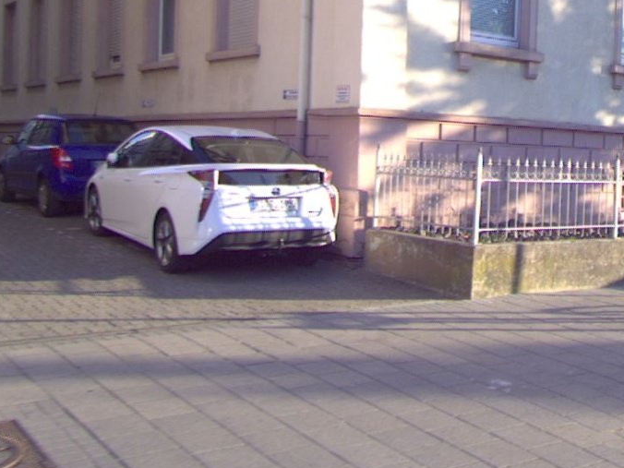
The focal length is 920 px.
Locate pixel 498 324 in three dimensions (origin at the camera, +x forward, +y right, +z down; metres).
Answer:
(7.55, 1.55, 0.73)

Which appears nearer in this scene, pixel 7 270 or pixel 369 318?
pixel 369 318

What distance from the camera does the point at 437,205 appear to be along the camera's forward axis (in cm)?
1111

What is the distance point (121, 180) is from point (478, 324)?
5.35 metres

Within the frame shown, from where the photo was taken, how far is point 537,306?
8412 mm

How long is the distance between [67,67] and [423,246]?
44.8 feet

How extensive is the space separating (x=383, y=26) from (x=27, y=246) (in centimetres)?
471

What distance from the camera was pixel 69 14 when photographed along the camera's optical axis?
68.8 ft

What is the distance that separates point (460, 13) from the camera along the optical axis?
36.3 ft

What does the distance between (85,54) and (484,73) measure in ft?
34.8

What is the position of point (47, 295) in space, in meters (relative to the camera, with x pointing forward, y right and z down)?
(8.48, -2.23, 0.50)

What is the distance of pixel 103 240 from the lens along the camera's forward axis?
11808 mm

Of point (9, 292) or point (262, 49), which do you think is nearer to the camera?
point (9, 292)

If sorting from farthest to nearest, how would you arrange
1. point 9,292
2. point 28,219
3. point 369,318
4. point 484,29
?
point 28,219
point 484,29
point 9,292
point 369,318

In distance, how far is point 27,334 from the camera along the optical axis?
7.03 meters

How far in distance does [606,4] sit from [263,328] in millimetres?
7781

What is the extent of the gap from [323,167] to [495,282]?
2.23m

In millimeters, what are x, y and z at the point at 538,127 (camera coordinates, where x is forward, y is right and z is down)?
(11882, 3015, -1358)

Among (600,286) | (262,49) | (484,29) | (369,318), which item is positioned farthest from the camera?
(262,49)

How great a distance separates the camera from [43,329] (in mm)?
7252

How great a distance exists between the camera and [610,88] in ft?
41.1

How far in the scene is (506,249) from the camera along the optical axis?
901 centimetres

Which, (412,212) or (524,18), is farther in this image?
(524,18)
